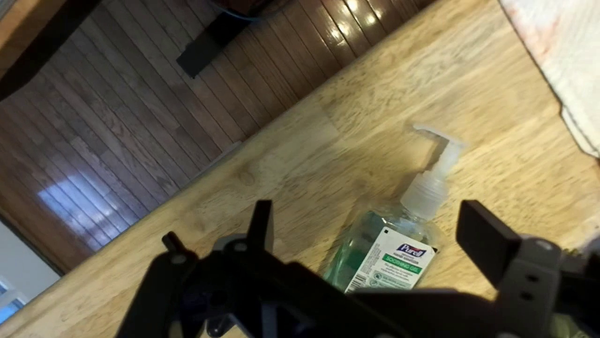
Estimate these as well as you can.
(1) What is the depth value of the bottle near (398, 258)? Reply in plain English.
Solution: Looking through the camera, the bottle near (398, 258) is about 10.8 inches away.
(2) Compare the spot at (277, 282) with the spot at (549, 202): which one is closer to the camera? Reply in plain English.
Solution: Between the spot at (277, 282) and the spot at (549, 202), the one more in the foreground is the spot at (277, 282).
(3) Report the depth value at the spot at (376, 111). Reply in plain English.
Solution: The spot at (376, 111) lies at roughly 10.6 inches from the camera.
